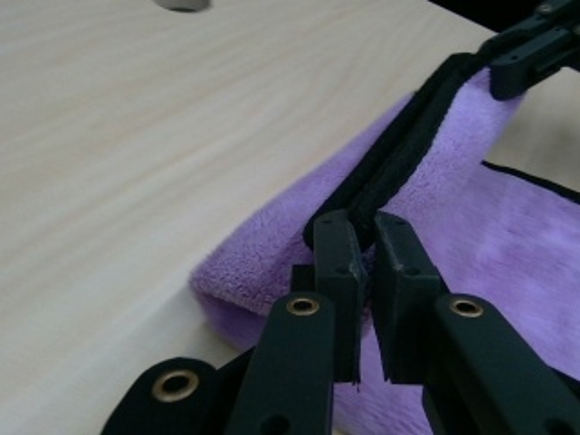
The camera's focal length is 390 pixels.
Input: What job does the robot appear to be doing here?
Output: It seems to be handling or folding a piece of fabric, with another gripper holding it at the upper right.
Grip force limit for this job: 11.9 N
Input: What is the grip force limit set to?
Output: 11.9 N
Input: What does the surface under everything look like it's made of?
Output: It looks like light-coloured wood, or something with a wood-grain finish.
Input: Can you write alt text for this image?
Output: Black robot gripper fingers pinch the dark edge of a purple cloth on a pale wood-grain surface.
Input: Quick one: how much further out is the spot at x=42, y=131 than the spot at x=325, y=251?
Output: 14 centimeters
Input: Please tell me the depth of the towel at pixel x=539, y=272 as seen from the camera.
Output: 21 centimeters
